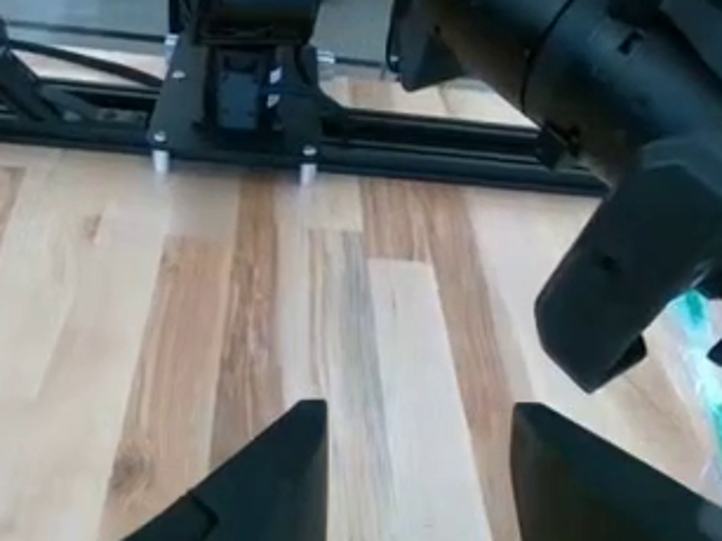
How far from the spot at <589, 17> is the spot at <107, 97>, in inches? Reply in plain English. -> Straight-line distance, the spot at <107, 97> to the spot at <589, 17>: 18.5 inches.
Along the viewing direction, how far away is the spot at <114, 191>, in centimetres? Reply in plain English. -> From the viewpoint of this photo, the spot at <114, 191> is 52.4 centimetres away.
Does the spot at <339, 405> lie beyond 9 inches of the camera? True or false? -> True.
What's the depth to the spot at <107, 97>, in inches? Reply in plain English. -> In this image, the depth of the spot at <107, 97> is roughly 23.3 inches.
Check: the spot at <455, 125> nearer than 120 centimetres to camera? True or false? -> True.
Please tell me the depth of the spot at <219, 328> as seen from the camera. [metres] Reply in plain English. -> The spot at <219, 328> is at a depth of 0.431 metres.
